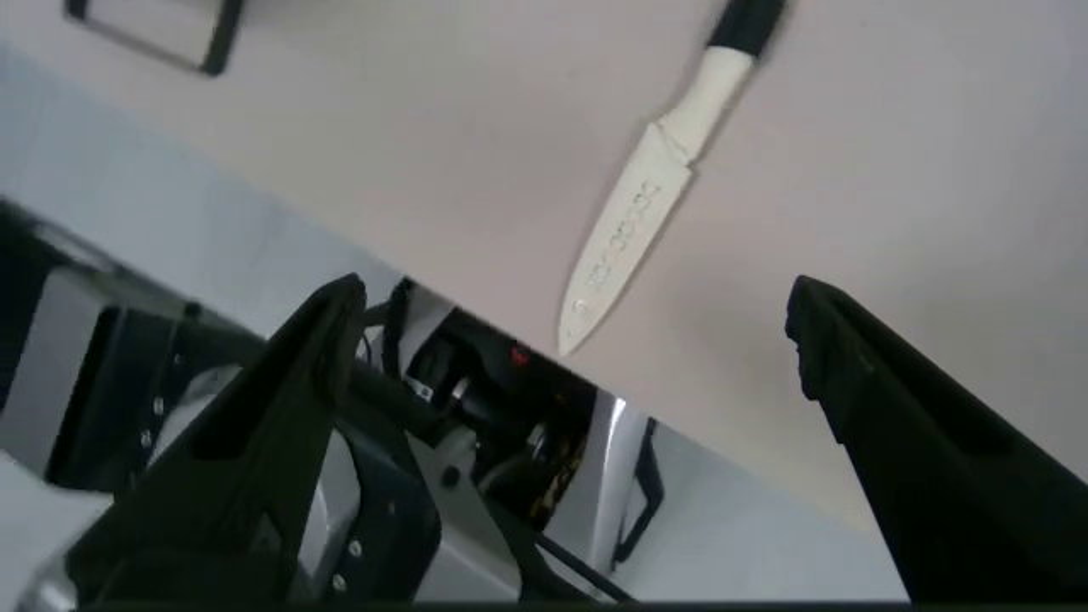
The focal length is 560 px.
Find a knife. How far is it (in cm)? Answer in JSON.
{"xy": [655, 177], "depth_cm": 24.9}
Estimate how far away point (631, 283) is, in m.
0.264
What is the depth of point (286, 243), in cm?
118.5
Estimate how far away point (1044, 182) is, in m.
0.214
